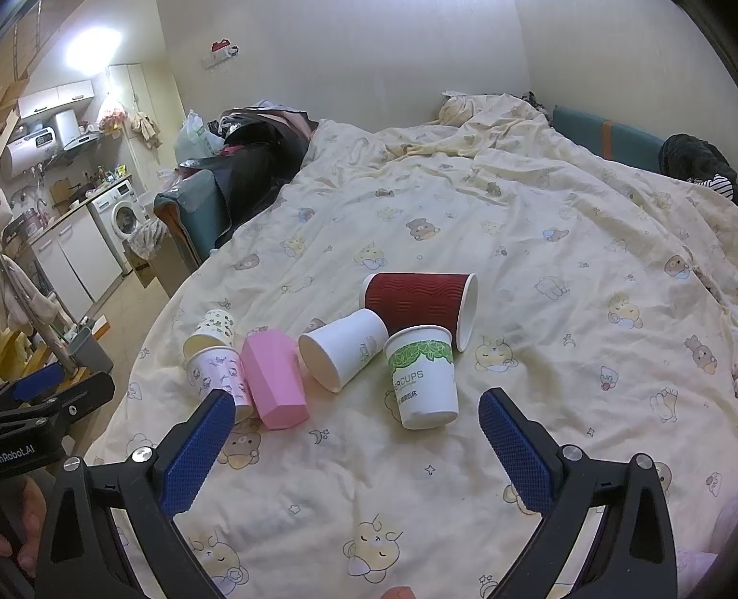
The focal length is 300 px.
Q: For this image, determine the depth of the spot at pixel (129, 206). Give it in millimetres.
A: It's about 2046mm away.
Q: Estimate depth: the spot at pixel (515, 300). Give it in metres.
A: Somewhere near 0.360m.
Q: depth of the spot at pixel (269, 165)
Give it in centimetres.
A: It's about 102.4cm away.
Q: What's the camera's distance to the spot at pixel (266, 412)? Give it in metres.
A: That's 0.258m.
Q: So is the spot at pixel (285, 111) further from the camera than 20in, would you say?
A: Yes.
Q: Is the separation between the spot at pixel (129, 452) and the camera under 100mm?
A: No.
